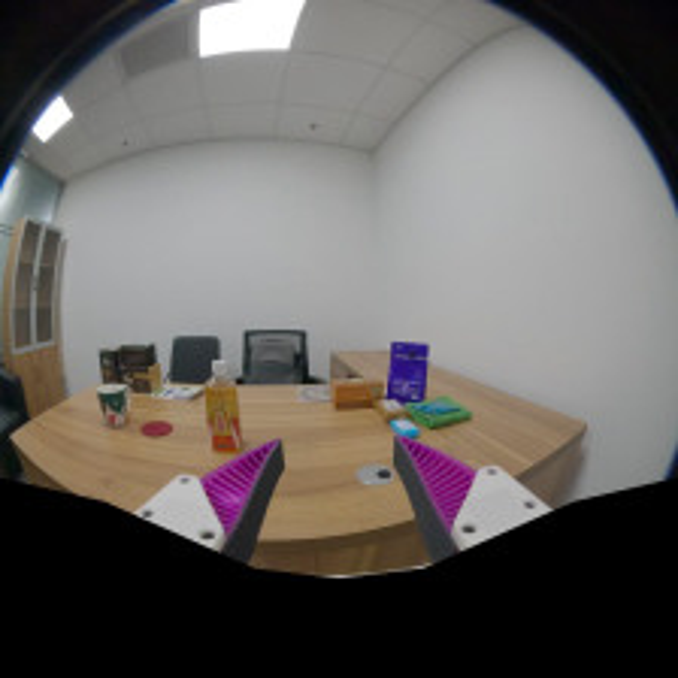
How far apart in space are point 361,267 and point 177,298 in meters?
1.507

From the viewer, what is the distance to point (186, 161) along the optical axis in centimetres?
158.9

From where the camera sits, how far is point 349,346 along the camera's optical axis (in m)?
2.145

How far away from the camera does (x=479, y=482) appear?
81mm

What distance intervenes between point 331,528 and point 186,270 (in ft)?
6.613

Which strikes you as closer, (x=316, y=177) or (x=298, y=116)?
(x=298, y=116)

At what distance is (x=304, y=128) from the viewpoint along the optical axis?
1.668m

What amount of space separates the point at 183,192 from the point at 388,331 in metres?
2.034

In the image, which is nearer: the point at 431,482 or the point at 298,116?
the point at 431,482

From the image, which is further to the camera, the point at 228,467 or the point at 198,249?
the point at 198,249

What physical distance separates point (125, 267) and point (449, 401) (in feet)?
7.769

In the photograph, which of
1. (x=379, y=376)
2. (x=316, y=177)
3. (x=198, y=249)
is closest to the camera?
(x=379, y=376)

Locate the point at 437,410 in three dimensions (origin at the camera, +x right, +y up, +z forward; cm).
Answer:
(25.9, -19.5, 65.9)

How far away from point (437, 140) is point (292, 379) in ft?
5.522

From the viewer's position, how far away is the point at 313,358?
6.798 feet

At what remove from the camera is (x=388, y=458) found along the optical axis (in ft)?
1.572

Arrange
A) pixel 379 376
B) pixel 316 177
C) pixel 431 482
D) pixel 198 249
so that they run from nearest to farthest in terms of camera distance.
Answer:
1. pixel 431 482
2. pixel 379 376
3. pixel 198 249
4. pixel 316 177

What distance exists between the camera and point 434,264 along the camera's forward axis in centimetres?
137.3

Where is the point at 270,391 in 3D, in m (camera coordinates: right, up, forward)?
(-0.243, -0.190, 0.889)

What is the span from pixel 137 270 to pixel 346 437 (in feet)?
6.826

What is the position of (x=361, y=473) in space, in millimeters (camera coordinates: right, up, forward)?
(37, -242, 426)

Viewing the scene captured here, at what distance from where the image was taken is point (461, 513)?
6.5 cm

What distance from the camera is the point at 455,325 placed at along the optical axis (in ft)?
4.024
